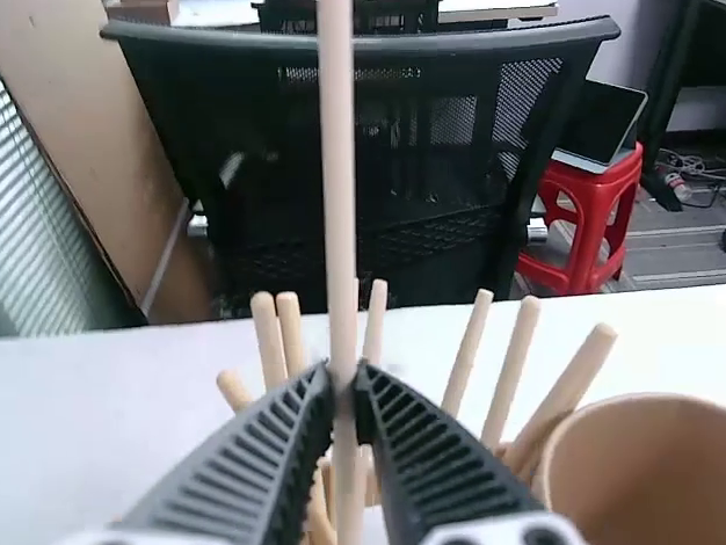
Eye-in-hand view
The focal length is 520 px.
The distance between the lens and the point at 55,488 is 33.2 centimeters.
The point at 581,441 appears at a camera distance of 15.2 centimeters.
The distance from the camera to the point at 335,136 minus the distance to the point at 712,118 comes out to -218.2 centimeters.
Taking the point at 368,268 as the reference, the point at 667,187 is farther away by 130.5 centimeters.
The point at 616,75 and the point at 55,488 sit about 236.5 centimeters from each other.
